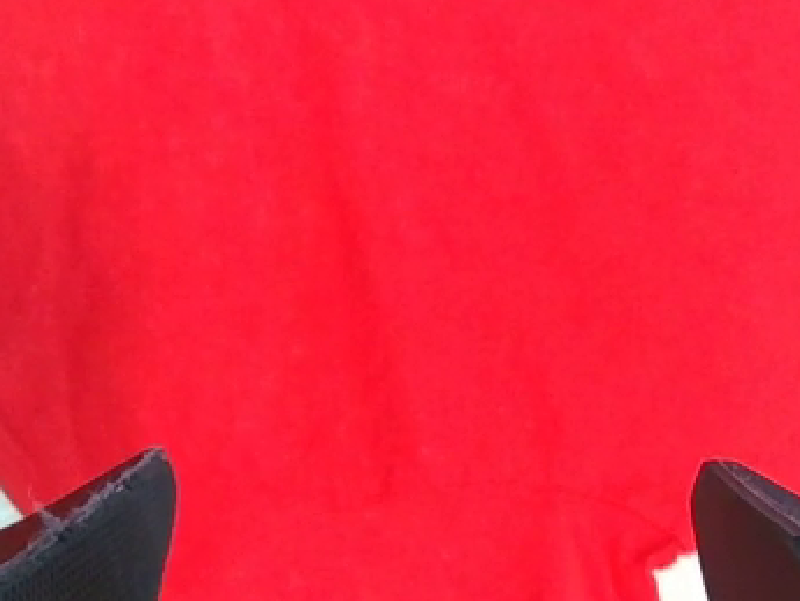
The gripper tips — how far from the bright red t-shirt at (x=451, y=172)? 18.9 centimeters
